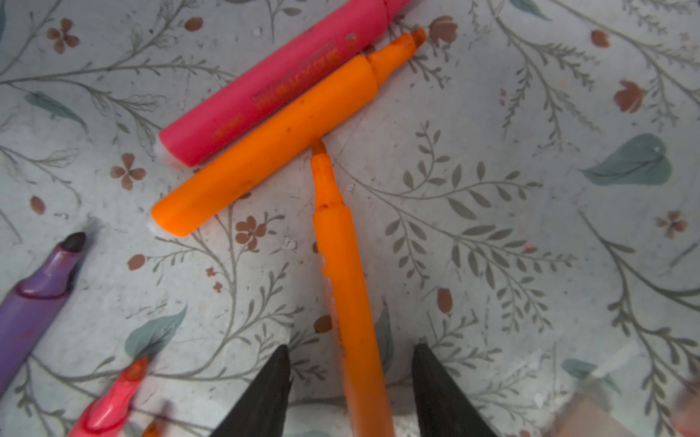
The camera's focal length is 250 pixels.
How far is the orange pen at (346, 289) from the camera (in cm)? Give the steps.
True span ≈ 1.3 cm
Endpoints: (330, 293), (366, 286)
Span in pixels = √((366 - 330)² + (293 - 286)²) = 37 px
Distance from the camera = focal length · true span / span in pixels = 250 · 1.3 / 37 = 8.8 cm
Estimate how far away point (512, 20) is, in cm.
9.9
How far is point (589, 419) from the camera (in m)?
0.095
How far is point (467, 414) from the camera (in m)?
0.062
